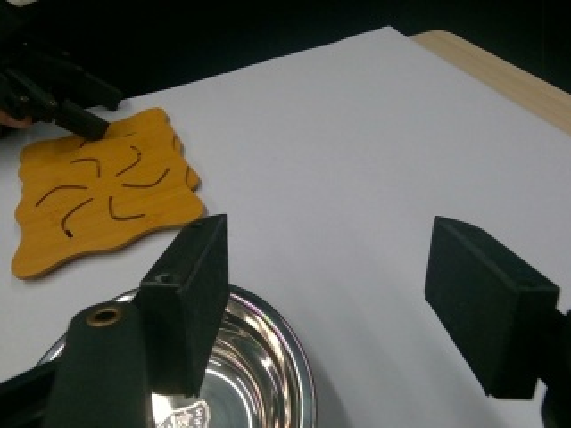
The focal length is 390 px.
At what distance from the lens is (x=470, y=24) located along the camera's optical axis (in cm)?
124.6

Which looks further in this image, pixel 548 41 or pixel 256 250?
pixel 548 41

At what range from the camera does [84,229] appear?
297 mm

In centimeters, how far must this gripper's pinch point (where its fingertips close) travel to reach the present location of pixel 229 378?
14.0

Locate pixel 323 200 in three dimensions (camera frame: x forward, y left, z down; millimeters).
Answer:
(315, -31, -11)

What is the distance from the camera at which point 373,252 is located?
276 millimetres

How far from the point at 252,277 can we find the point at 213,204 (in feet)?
0.27

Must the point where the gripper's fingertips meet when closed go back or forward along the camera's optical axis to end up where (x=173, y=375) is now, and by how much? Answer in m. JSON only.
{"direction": "back", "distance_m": 0.039}

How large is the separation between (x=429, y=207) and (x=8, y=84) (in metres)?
0.36

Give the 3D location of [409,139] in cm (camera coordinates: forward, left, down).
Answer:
(36.2, -11.6, -6.9)

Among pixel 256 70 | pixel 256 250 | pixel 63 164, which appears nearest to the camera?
pixel 256 250

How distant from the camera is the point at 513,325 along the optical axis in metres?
0.07

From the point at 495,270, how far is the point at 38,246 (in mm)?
309

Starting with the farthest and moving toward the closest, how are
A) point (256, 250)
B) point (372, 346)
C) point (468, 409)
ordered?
1. point (256, 250)
2. point (372, 346)
3. point (468, 409)

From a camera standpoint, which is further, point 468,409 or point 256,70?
point 256,70

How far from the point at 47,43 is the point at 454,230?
44.0 centimetres

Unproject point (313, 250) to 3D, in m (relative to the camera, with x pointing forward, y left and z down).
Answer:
(0.282, -0.020, 0.027)

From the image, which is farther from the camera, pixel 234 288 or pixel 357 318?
pixel 357 318

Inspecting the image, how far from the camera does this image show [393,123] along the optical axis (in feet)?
1.25

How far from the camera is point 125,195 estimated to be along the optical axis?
0.32 m

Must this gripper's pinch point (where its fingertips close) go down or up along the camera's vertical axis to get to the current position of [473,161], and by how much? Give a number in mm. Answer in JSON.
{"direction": "up", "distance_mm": 53}

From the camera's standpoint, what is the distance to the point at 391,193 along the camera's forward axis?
0.32 meters

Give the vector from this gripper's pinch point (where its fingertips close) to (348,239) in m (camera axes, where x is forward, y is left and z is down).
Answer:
(0.173, -0.036, 0.012)

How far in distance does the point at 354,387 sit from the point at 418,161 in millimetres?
206

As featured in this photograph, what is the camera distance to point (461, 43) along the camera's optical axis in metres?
0.54

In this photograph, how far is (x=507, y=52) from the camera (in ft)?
4.59

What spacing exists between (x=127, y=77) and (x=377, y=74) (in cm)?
35.0
